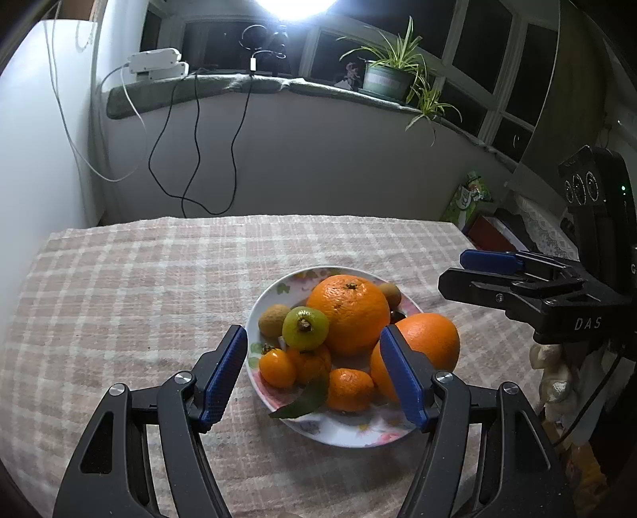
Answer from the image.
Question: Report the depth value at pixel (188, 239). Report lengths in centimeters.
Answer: Roughly 29.1 cm.

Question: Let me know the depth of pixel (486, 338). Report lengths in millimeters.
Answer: Its depth is about 263 mm.

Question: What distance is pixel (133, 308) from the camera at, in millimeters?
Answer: Estimated at 201 mm.

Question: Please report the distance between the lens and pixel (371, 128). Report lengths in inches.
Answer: The camera is 22.6 in from pixel (371, 128).

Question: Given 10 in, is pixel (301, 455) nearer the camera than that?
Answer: Yes

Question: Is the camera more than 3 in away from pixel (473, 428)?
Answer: Yes

